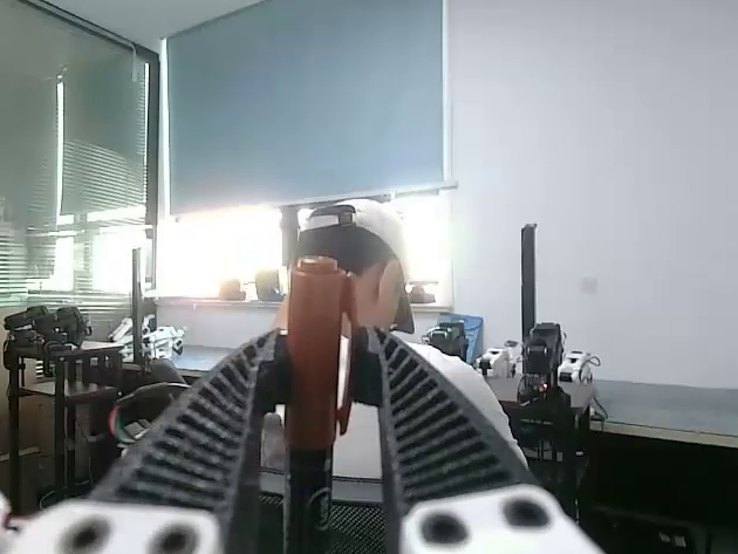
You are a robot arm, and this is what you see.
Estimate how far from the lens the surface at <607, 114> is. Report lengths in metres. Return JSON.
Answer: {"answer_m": 1.770}
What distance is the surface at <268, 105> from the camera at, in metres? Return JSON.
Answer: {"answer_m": 2.493}
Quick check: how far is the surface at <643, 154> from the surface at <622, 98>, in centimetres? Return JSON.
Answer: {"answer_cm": 19.7}
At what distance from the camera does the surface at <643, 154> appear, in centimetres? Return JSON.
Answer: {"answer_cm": 171.5}
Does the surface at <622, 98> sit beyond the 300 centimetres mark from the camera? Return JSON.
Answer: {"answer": false}
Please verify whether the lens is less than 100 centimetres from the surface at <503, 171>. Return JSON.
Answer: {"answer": false}
